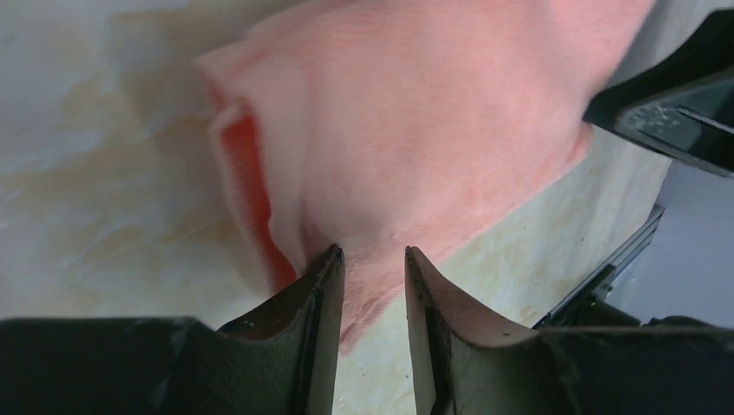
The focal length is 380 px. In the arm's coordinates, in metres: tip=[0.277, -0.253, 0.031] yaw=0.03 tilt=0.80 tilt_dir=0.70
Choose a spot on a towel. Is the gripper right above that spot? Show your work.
Towel: pixel (398, 125)
Going straight down, the gripper lands at: (358, 246)
Gap right in the picture ≈ 0.020 m
Gap up in the picture ≈ 0.048 m
Picture right, in the arm's axes = (cos(yaw), sin(yaw)) = (cos(0.03), sin(0.03)) = (1.000, 0.030)
Picture up, in the arm's axes = (-sin(yaw), cos(yaw)) = (-0.030, 1.000)
Move = gap right × picture right + gap up × picture up = 0.020 × (1.000, 0.030) + 0.048 × (-0.030, 1.000) = (0.019, 0.049) m
Target = tip + move = (0.277, -0.253) + (0.019, 0.049) = (0.296, -0.204) m
Distance to move = √(0.019² + 0.049²) = 0.053 m
Lined up (within 0.02 m)? 0.053 ≥ 0.02, so no
